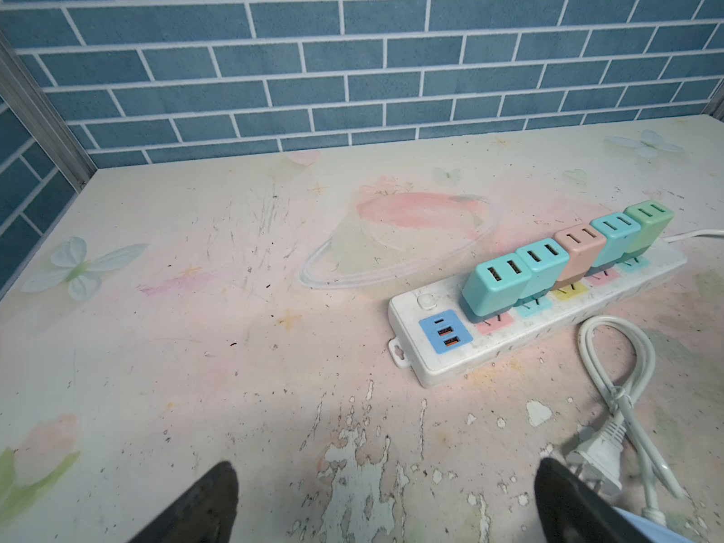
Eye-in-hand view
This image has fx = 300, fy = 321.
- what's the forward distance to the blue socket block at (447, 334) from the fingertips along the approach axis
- 152 mm.
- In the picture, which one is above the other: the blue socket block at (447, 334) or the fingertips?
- The blue socket block at (447, 334).
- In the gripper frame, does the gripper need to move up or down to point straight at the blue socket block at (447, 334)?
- Down.
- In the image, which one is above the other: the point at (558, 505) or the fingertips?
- The fingertips.
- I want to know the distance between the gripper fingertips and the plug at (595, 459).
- 198 mm.
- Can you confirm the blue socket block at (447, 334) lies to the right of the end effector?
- Yes.
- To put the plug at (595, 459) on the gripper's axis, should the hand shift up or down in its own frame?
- Down.
